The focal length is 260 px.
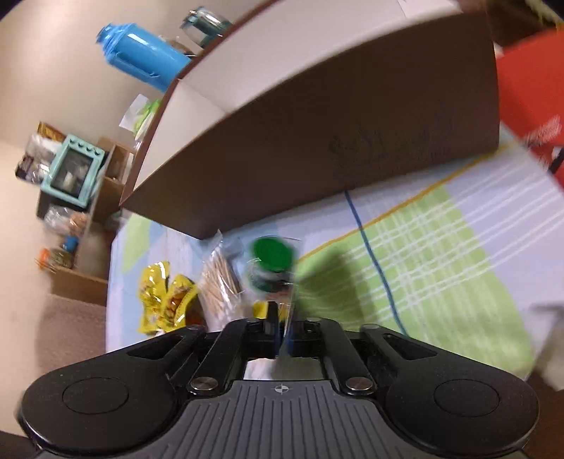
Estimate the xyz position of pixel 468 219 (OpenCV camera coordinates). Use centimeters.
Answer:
(13.3, -1.7, 15.3)

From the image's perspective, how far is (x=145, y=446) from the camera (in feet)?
0.109

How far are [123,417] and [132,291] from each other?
497 mm

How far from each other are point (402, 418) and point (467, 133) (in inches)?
6.44

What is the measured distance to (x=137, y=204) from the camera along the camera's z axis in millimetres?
234

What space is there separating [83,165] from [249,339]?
1.618 m

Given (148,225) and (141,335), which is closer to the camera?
(141,335)

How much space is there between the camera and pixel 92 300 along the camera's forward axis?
3.181ft

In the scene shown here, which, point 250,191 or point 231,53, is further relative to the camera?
point 231,53

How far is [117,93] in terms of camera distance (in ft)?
3.433

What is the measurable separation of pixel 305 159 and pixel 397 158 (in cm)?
6.3

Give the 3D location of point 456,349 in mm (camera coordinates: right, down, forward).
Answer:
(110, 66, 130)

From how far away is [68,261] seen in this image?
3.329 feet

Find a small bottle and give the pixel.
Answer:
(271, 261)

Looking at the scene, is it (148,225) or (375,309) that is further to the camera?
(148,225)

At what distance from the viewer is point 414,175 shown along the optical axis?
178 millimetres

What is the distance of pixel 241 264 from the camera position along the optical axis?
27.3cm

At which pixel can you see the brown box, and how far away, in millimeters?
[317,141], 153 millimeters

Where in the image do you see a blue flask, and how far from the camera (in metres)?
[145,53], 0.465 metres

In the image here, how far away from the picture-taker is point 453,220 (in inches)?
6.32
